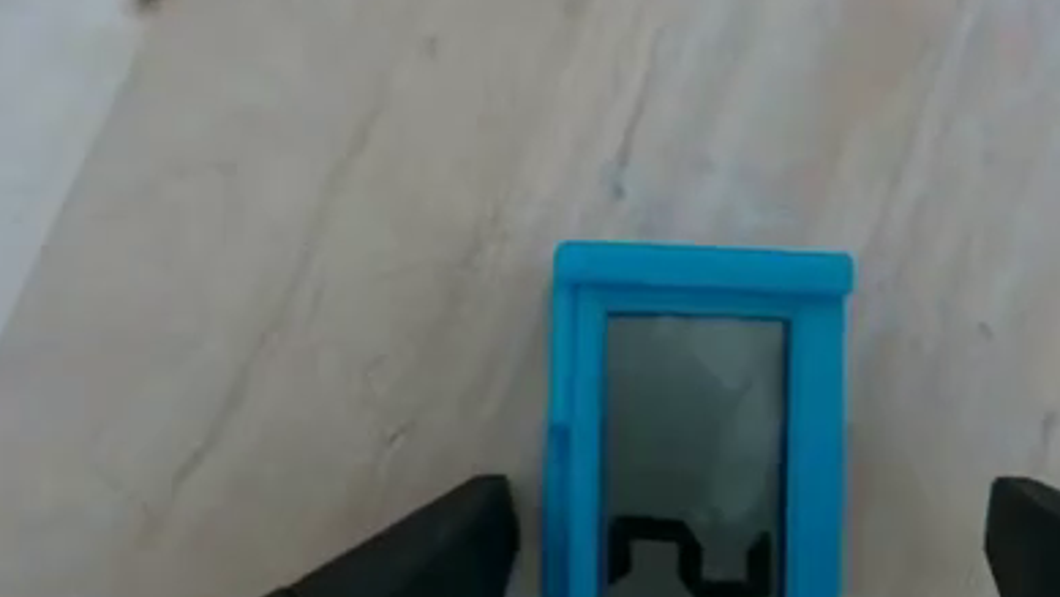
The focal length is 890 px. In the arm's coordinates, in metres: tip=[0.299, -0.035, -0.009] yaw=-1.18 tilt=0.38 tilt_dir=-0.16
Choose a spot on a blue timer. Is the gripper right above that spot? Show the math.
Blue timer: pixel (696, 339)
Spot straight below the gripper: (740, 506)
Error right in the image ≈ -0.009 m
Error up in the image ≈ 0.021 m
Image right, in the arm's axes = (cos(yaw), sin(yaw)) = (cos(-1.18), sin(-1.18)) = (0.381, -0.925)
Image up, in the arm's axes = (-sin(yaw), cos(yaw)) = (0.925, 0.381)
Move = error right × image right + error up × image up = -0.009 × (0.381, -0.925) + 0.021 × (0.925, 0.381) = (0.016, 0.016) m
New position = tip + move = (0.299, -0.035) + (0.016, 0.016) = (0.315, -0.019) m
Distance to move = √(0.016² + 0.016²) = 0.023 m
Lined up (within 0.02 m)? 0.023 ≥ 0.02, so no
